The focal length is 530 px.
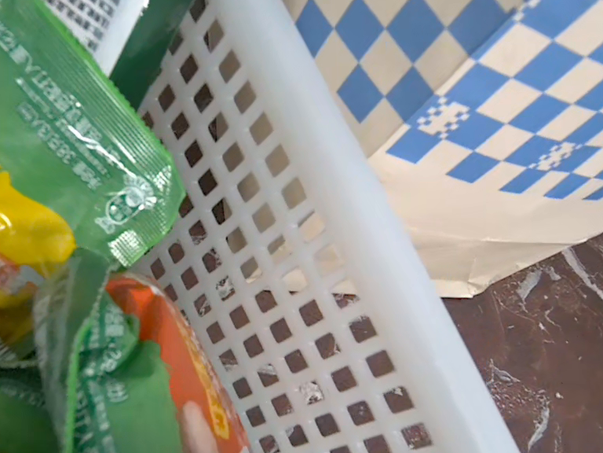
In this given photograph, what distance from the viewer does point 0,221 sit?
12.3 centimetres

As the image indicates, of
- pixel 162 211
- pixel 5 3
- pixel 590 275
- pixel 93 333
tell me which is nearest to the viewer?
pixel 93 333

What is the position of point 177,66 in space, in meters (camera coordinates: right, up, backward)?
(-0.042, 0.048, -0.174)

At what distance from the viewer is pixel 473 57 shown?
5.57 inches

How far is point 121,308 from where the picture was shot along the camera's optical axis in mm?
105

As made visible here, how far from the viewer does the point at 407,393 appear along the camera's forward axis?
0.15 m

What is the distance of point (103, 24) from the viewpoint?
147mm

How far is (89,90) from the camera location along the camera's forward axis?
0.416 feet

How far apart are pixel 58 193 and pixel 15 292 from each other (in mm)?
27

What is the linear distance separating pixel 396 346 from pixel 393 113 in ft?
0.20

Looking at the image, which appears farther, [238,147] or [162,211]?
[238,147]

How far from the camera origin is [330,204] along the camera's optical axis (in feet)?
0.50

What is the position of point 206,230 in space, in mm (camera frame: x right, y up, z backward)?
(-33, -2, -178)

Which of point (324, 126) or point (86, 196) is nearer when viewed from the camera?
point (86, 196)

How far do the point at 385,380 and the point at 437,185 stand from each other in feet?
0.21

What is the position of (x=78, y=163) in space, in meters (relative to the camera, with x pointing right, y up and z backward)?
(-0.056, 0.014, -0.128)

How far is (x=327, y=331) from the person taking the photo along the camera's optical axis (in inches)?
6.22

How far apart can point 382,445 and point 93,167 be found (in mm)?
113

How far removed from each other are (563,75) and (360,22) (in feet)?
0.17

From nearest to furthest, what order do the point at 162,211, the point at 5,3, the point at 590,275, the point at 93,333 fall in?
the point at 93,333, the point at 5,3, the point at 162,211, the point at 590,275

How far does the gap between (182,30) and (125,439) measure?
5.02 inches

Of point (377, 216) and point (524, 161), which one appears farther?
point (524, 161)

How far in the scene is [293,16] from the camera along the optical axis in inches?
6.64
